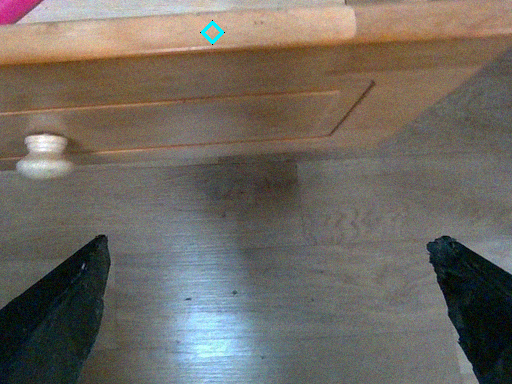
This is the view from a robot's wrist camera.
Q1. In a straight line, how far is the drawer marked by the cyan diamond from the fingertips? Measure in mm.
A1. 67 mm

